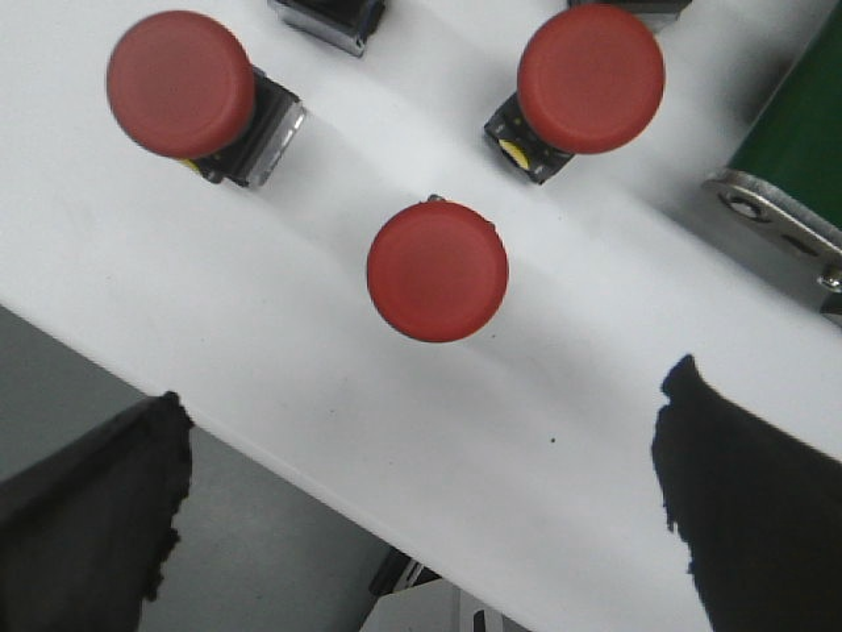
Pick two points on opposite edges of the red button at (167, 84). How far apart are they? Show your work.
True size ≈ 3.7 cm
Opposite edges: (107, 84), (253, 84)
Size in pixels = 253 - 107 = 146 px
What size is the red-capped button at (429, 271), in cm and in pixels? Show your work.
True size ≈ 3.7 cm
Opposite edges: (367, 271), (507, 271)
Size in pixels = 507 - 367 = 140 px
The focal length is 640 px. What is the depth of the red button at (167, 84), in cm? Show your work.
Distance = focal length * true size / size in pixels = 640 * 3.7 / 146 = 16.2 cm
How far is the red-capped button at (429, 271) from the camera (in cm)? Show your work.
Distance = focal length * true size / size in pixels = 640 * 3.7 / 140 = 16.9 cm
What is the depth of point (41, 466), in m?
0.077
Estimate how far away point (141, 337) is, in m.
0.245
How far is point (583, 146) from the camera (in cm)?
17.0
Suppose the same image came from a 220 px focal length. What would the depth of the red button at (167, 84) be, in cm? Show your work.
Distance = focal length * true size / size in pixels = 220 * 3.7 / 146 = 5.6 cm
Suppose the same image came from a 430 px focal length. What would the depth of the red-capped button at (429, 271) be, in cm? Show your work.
Distance = focal length * true size / size in pixels = 430 * 3.7 / 140 = 11.4 cm
